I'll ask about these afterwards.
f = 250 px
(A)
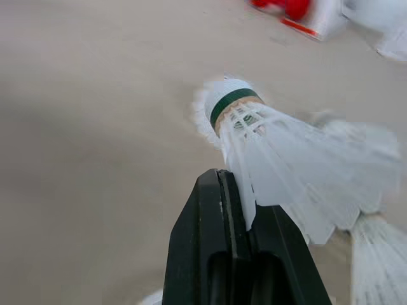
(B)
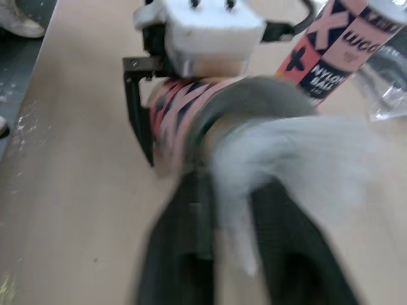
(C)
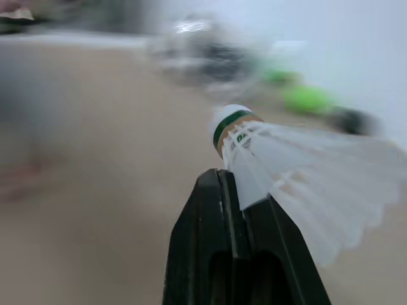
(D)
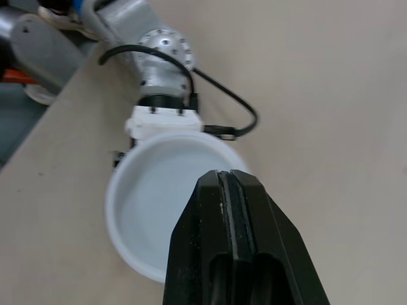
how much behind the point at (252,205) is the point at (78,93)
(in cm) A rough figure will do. 19 cm
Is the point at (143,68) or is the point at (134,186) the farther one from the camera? the point at (143,68)
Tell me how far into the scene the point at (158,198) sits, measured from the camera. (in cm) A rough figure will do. 12 cm
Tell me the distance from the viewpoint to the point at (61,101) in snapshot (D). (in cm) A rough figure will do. 25 cm
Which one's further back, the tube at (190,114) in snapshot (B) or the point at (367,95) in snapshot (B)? the point at (367,95) in snapshot (B)
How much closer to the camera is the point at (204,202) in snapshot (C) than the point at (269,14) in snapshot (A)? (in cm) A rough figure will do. 40 cm
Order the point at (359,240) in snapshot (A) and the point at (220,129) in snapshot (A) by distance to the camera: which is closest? the point at (220,129) in snapshot (A)
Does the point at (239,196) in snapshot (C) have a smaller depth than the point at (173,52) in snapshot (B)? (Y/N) Y
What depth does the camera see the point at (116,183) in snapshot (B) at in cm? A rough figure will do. 21 cm
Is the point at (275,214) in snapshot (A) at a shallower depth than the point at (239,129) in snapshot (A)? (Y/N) Y
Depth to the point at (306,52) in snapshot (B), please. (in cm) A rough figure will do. 25 cm
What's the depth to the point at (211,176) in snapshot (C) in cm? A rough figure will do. 8 cm
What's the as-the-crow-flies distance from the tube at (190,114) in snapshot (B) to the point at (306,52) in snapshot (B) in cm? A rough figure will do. 21 cm
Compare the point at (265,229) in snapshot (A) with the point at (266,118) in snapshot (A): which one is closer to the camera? the point at (265,229) in snapshot (A)
